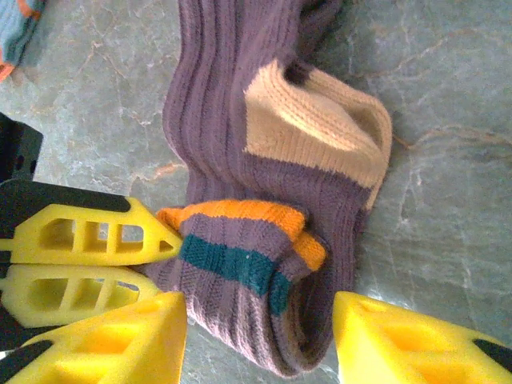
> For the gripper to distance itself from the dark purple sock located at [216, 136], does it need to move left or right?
right
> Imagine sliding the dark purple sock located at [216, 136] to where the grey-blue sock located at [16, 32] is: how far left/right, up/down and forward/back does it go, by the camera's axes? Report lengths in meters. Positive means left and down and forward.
[0.184, -0.109, 0.135]
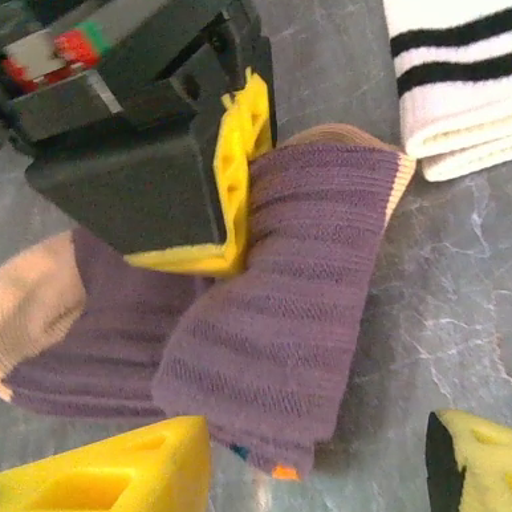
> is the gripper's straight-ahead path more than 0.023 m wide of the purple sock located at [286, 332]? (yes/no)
No.
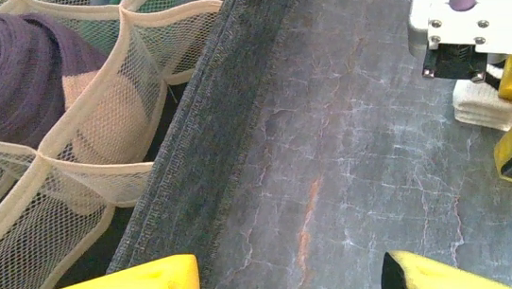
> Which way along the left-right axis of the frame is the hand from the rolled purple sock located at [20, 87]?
right
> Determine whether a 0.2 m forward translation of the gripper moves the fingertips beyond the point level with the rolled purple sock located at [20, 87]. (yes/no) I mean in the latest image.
Yes.
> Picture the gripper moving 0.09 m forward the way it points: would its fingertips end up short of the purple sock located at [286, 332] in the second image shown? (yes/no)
No.
